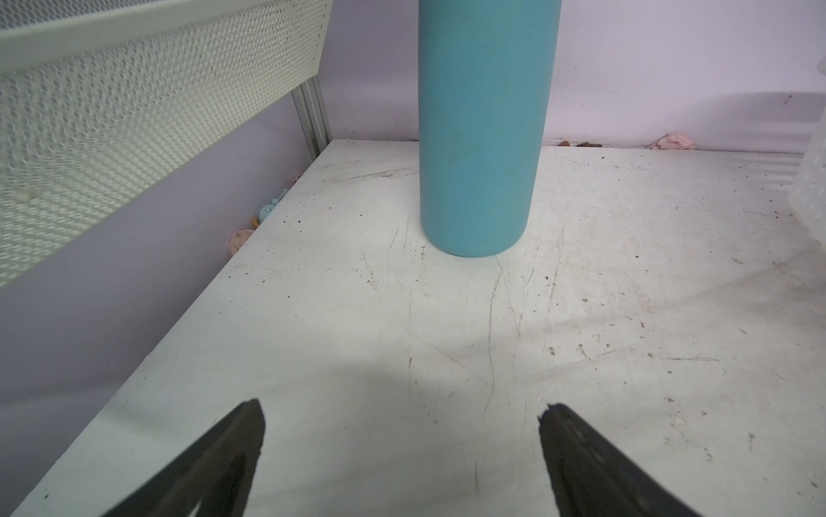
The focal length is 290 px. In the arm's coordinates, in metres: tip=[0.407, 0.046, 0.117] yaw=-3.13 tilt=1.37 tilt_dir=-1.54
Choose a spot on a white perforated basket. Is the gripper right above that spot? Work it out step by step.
White perforated basket: pixel (130, 81)
Going straight down, the gripper lands at: (421, 504)
Gap right in the image ≈ -0.089 m
Gap up in the image ≈ 0.071 m
Image right, in the arm's axes = (cos(yaw), sin(yaw)) = (cos(-3.13), sin(-3.13)) = (-1.000, -0.012)
Image up, in the arm's axes = (-sin(yaw), cos(yaw)) = (0.012, -1.000)
Move = gap right × image right + gap up × image up = -0.089 × (-1.000, -0.012) + 0.071 × (0.012, -1.000) = (0.090, -0.070) m
Goal = tip + move = (0.407, 0.046) + (0.090, -0.070) = (0.497, -0.024) m
Distance to move = √(0.090² + (-0.070)²) = 0.114 m
Lined up (within 0.02 m)? 0.114 ≥ 0.02, so no
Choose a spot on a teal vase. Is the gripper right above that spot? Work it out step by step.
Teal vase: pixel (486, 42)
Going straight down, the gripper lands at: (421, 504)
Gap right in the image ≈ 0.050 m
Gap up in the image ≈ 0.146 m
Image right, in the arm's axes = (cos(yaw), sin(yaw)) = (cos(-3.13), sin(-3.13)) = (-1.000, -0.012)
Image up, in the arm's axes = (-sin(yaw), cos(yaw)) = (0.012, -1.000)
Move = gap right × image right + gap up × image up = 0.050 × (-1.000, -0.012) + 0.146 × (0.012, -1.000) = (-0.048, -0.147) m
Goal = tip + move = (0.407, 0.046) + (-0.048, -0.147) = (0.359, -0.101) m
Distance to move = √((-0.048)² + (-0.147)²) = 0.155 m
Lined up (within 0.02 m)? 0.155 ≥ 0.02, so no
